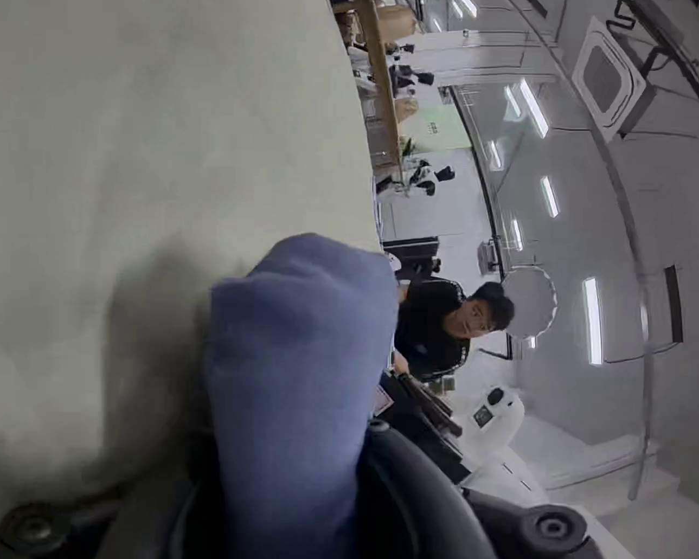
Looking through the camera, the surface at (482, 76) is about 5.66 meters away.
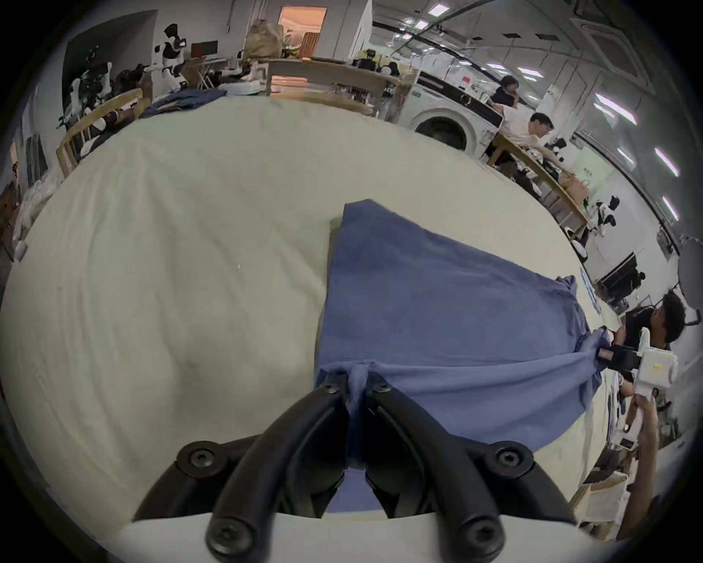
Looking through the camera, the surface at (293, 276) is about 0.17 meters away.
